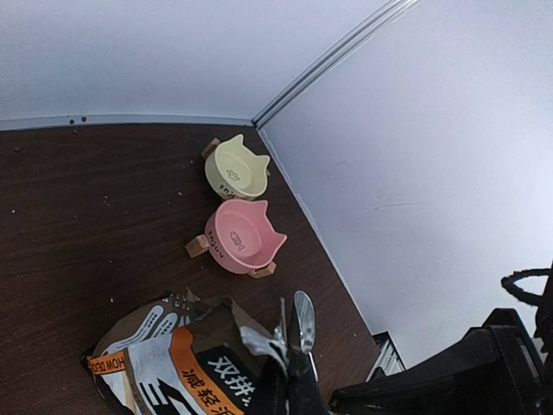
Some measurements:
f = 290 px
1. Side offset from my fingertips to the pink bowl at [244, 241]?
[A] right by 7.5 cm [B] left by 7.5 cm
B
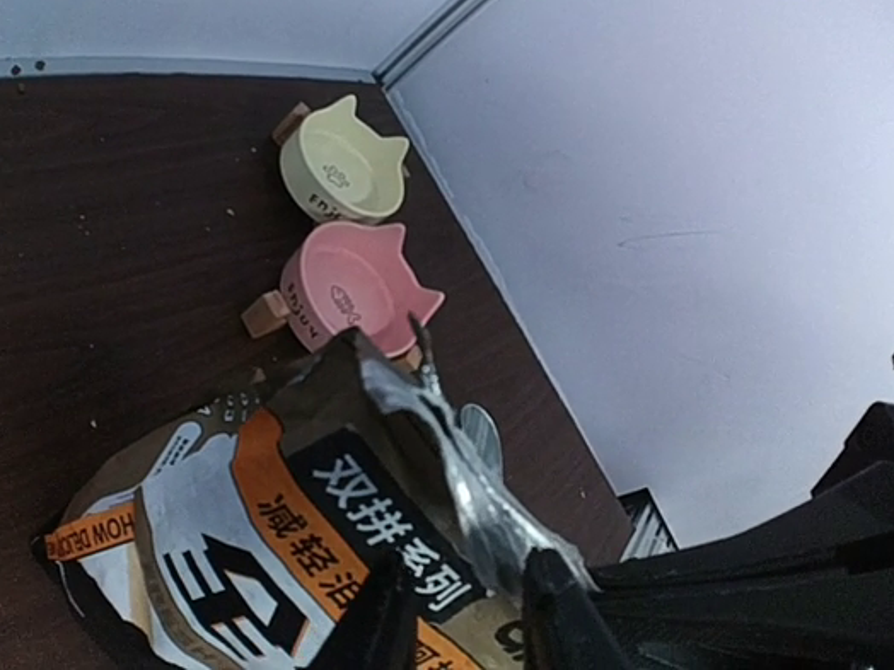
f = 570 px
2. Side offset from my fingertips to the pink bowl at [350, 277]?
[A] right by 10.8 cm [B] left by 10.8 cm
B
